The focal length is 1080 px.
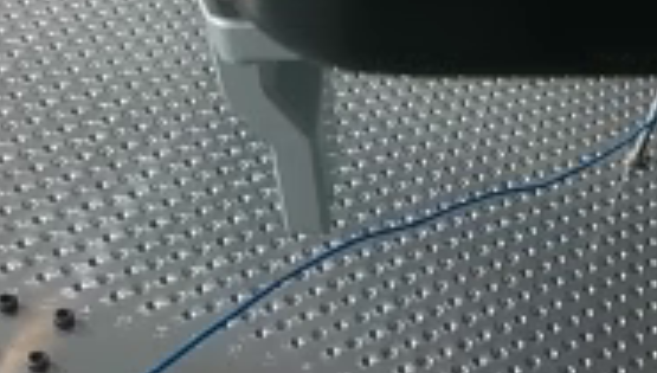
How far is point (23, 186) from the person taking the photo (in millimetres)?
648

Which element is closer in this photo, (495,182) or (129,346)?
(129,346)

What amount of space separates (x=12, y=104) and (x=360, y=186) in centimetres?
22.4

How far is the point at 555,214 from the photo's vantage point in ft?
2.29

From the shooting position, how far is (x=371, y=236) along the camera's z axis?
0.64m

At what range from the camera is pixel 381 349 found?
591 mm

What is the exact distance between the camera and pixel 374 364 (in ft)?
1.91

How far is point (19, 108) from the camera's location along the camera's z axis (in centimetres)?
70.1

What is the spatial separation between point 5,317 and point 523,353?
0.28 meters

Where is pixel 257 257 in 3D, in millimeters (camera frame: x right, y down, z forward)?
(-41, 41, 631)

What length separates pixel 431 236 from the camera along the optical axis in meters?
0.67

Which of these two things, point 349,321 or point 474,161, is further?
point 474,161

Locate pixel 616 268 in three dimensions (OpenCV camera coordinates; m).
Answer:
(0.181, 0.052, 0.668)

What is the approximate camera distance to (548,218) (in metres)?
0.69

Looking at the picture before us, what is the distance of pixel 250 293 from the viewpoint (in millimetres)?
609

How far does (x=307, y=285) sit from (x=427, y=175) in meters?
0.13

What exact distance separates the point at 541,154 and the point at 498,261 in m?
0.12

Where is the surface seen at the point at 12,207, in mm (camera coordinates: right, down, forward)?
(-178, 12, 633)

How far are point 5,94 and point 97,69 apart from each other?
63mm

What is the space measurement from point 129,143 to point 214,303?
142 millimetres
